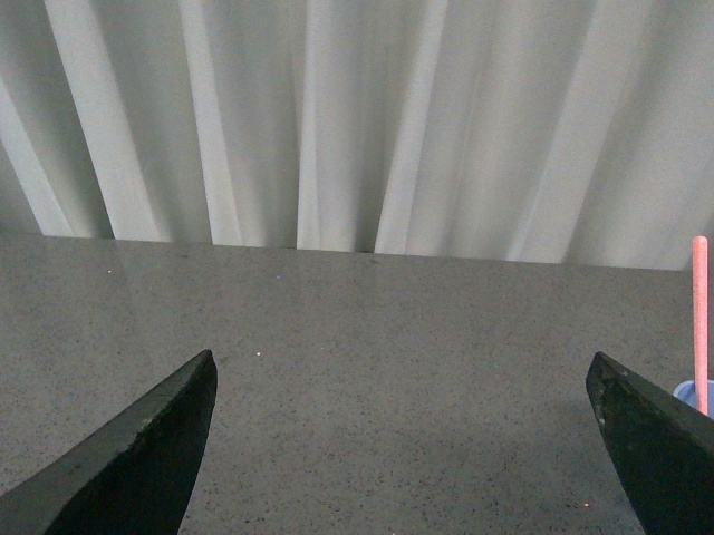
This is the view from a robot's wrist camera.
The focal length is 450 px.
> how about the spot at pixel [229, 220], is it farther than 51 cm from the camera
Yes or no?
yes
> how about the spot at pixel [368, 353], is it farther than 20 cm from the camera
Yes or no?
yes
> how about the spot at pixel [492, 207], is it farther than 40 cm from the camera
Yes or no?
yes
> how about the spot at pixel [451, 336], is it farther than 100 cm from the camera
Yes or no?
no
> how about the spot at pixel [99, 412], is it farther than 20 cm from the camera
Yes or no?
yes
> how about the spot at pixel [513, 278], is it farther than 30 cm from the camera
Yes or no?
yes
